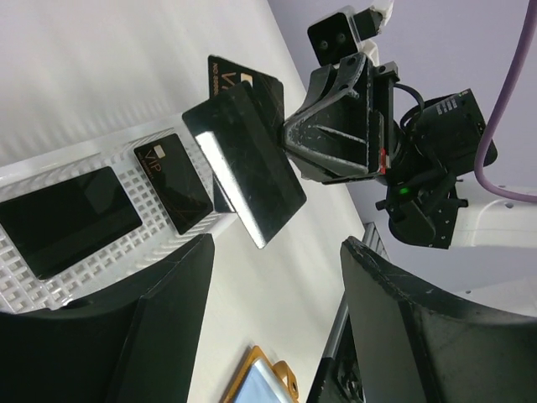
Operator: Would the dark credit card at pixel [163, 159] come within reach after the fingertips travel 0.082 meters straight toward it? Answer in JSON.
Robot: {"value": false}
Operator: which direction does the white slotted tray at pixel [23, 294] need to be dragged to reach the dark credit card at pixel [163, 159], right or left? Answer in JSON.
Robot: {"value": "right"}
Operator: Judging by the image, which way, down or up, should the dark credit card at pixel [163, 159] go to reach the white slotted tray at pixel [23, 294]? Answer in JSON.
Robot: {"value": "down"}
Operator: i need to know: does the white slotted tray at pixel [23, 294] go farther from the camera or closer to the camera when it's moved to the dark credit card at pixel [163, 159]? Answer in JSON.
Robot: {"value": "farther"}
